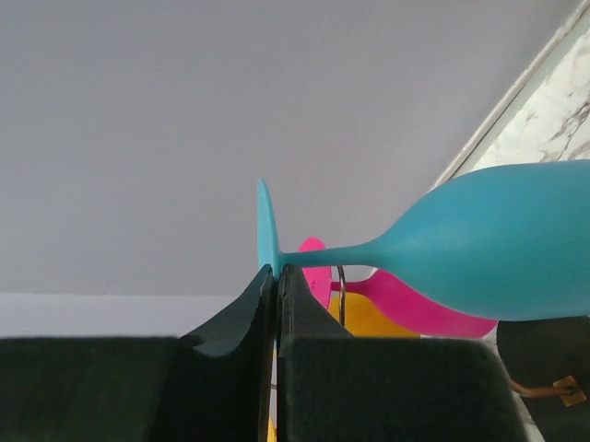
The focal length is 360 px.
> What's the z-distance of the surface at 552,181 from the camera?
Around 154mm.
> what is distance of the surface at 407,327 to the camera
Roughly 311mm from the viewpoint.
> Need depth of the surface at 277,18 from the camera.
It's 409mm away.
